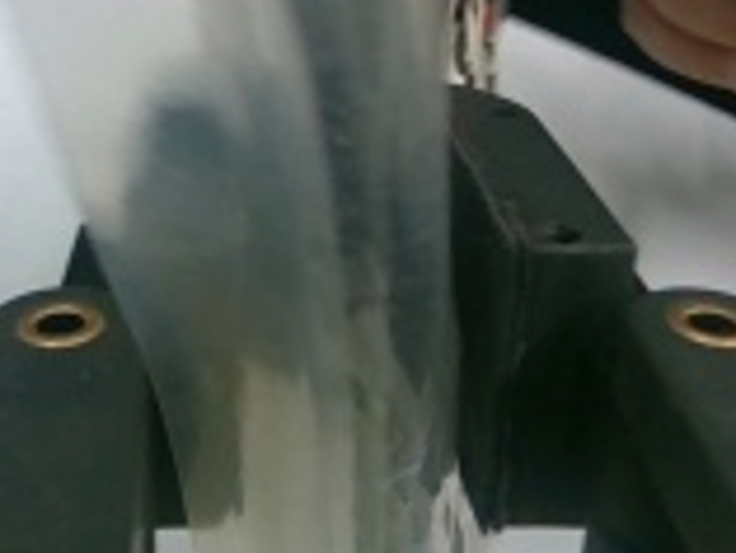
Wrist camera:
Prompt: Depth estimate for pixel (588, 297), please. I need it in mm. Answer in JSON.
Response: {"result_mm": 85}

Prompt: Please report the distance between the lens and pixel (611, 156). I need it in mm. Answer in JSON.
Response: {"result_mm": 352}

Prompt: distance camera pixel (7, 166)
I need it in mm. Answer in JSON.
Response: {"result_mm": 253}

